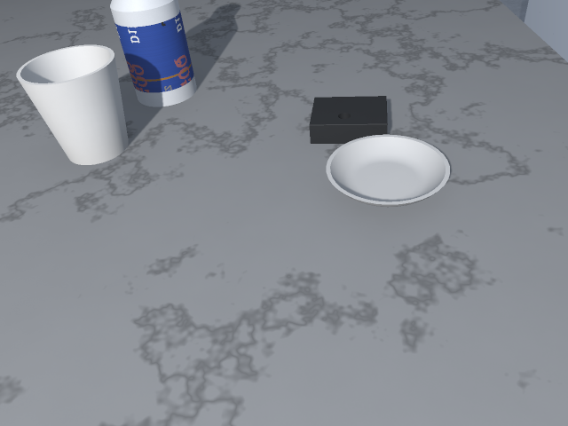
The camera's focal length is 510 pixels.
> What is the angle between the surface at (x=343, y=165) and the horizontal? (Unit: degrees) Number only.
39
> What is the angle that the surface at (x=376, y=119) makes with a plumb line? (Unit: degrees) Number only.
89
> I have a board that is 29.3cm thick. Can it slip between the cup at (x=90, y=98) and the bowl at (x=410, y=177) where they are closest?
No
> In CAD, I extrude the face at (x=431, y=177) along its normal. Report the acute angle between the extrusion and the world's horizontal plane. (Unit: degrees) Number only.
54
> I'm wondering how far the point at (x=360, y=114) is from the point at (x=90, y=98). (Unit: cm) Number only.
21.2
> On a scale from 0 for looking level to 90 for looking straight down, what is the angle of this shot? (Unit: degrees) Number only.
40
